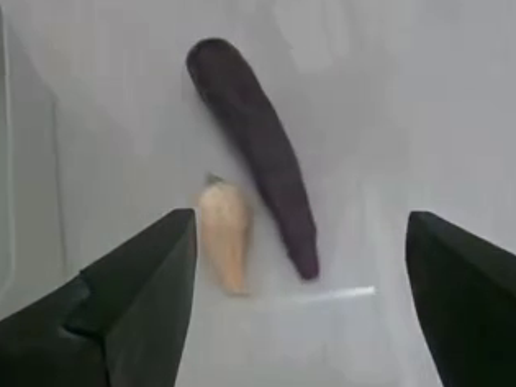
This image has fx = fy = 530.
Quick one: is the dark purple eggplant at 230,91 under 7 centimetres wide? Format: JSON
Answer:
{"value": true}
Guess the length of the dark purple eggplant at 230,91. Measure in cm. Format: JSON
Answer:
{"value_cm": 14.7}
